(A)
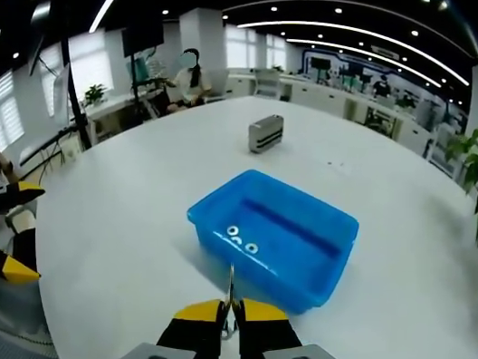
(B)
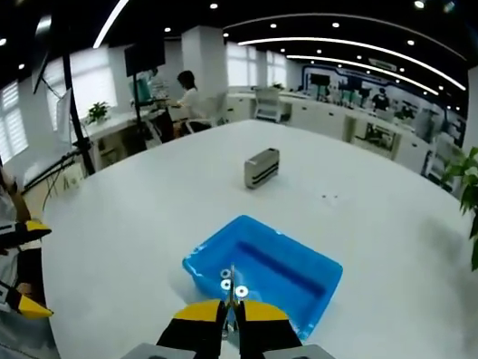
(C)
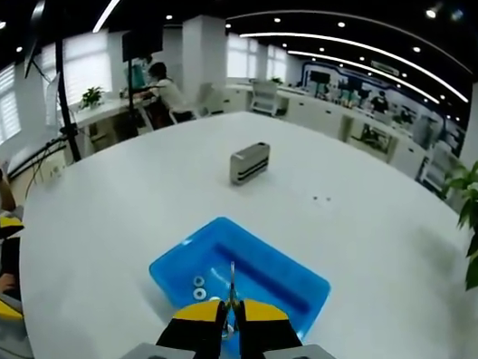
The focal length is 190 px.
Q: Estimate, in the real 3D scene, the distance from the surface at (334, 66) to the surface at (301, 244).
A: Best guess: 663.3 cm.
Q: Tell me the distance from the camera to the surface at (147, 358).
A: The surface at (147, 358) sits about 3.6 cm away.
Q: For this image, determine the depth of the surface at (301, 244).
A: I'd estimate 27.9 cm.
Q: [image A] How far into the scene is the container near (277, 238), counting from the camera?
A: Maybe 23.3 cm.
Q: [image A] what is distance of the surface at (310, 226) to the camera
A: It's about 23.4 cm away.
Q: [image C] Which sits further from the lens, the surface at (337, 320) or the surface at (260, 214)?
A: That's the surface at (260, 214).
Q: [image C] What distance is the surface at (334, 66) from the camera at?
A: Close to 482.8 cm.
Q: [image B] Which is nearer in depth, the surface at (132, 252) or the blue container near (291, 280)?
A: The blue container near (291, 280) is nearer.
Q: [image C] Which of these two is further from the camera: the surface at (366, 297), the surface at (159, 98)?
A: The surface at (159, 98).
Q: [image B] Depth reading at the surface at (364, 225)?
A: Its depth is about 33.0 cm.
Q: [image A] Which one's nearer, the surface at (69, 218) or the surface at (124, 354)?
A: The surface at (124, 354) is closest.
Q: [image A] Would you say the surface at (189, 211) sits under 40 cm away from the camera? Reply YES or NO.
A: YES
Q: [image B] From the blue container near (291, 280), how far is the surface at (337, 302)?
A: Roughly 7.7 cm.
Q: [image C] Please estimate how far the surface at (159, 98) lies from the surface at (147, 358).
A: The distance is about 244.9 cm.
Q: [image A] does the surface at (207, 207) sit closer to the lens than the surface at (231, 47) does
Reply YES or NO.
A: YES
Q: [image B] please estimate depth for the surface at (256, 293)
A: The depth is 21.7 cm.
